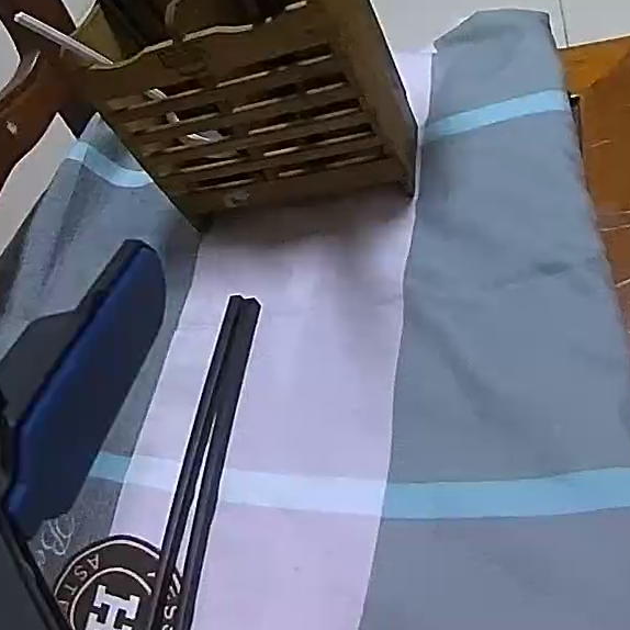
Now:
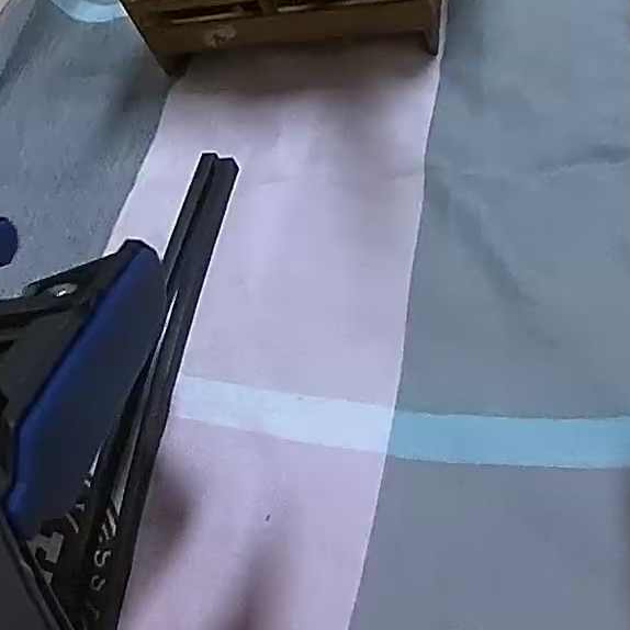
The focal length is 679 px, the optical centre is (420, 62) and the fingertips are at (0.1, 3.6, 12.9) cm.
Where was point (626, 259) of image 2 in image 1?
[566, 352]
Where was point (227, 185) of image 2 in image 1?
[252, 320]
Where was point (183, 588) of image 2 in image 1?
[226, 628]
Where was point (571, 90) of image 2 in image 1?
[519, 218]
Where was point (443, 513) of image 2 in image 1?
[428, 558]
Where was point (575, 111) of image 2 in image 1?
[522, 235]
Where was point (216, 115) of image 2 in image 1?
[240, 263]
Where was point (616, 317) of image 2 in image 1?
[560, 399]
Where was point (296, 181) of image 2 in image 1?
[306, 313]
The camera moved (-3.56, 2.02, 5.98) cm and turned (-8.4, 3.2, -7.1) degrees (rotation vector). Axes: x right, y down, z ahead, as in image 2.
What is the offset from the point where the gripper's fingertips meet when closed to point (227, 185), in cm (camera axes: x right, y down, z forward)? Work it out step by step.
In image 1: (252, 320)
Lens distortion: too large to triangulate
Depth ≈ 26.1 cm
Right of the camera ≈ -7.7 cm
Down from the camera ≈ 4.9 cm
From the fingertips = (right, down, depth) − fingertips = (-7.7, 4.9, 26.1) − (0.1, 3.6, 12.9) = (-7.8, 1.3, 13.2) cm
Would the fingertips close on that exact spot? no
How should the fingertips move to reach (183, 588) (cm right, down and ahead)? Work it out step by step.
In image 1: (226, 628)
Lens distortion: too large to triangulate
Depth ≈ 14.5 cm
Right of the camera ≈ -7.0 cm
Down from the camera ≈ 15.5 cm
From the fingertips = (right, down, depth) − fingertips = (-7.0, 15.5, 14.5) − (0.1, 3.6, 12.9) = (-7.1, 11.9, 1.6) cm
Would the fingertips close on that exact spot? no
